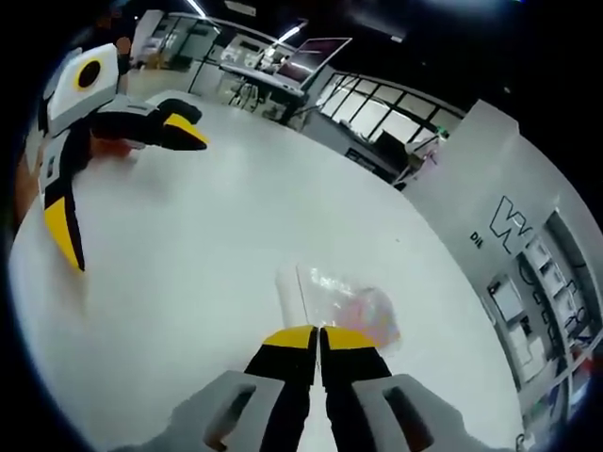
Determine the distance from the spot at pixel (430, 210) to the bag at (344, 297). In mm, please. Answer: 2724 millimeters
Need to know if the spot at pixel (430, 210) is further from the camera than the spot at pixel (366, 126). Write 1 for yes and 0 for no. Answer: 0
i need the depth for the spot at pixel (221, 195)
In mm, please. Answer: 207 millimeters
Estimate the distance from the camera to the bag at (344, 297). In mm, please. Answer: 205 millimeters
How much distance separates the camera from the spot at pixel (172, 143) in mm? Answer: 143 millimeters
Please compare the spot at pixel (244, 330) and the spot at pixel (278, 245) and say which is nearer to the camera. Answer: the spot at pixel (244, 330)
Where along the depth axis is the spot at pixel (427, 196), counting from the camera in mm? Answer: 2411 millimeters
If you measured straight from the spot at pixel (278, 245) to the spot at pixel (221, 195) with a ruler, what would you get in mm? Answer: 87 millimeters
